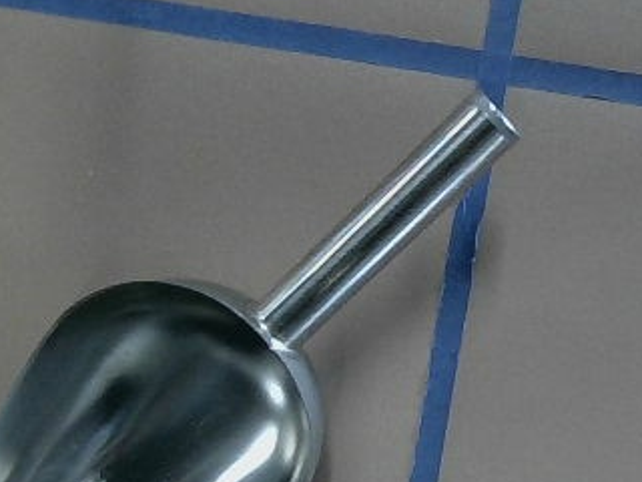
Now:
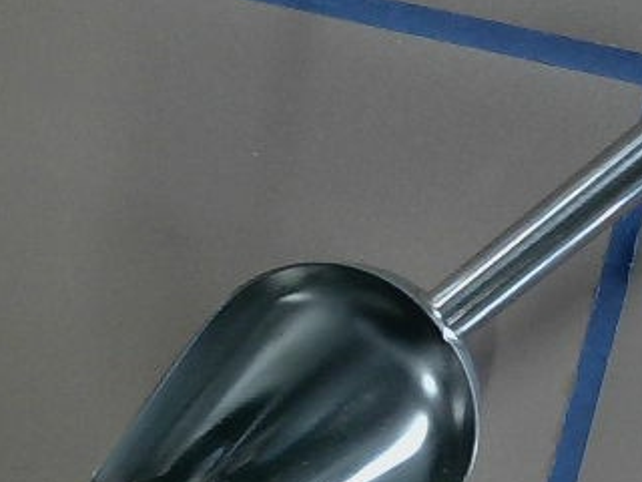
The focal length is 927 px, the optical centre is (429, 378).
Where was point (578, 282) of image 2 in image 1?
[418, 282]
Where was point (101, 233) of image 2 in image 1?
out of view
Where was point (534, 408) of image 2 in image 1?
[390, 409]
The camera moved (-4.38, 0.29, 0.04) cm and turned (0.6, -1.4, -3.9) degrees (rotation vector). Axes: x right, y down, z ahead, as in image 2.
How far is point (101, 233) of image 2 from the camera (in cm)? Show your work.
Same point in image 1: out of view, so can't triangulate
Depth ≈ 33.5 cm
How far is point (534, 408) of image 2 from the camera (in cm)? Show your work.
Same point in image 1: (390, 409)
Lens distortion: small
With the camera's turn undone = (390, 409) rotated by (-0.6, 1.4, 3.9) degrees = (410, 417)
Disparity in x = 410 - 534 = -124 px
Pixels from centre = 410 - 429 = -19 px
Depth = (focal length * move right - pixels from centre * move ahead) / disparity = (927 * (-4.38) - (-19) * 0.04) / (-124) = (-4060.26 - (-0.76)) / (-124) = -4059.5 / (-124) = 32.7 cm
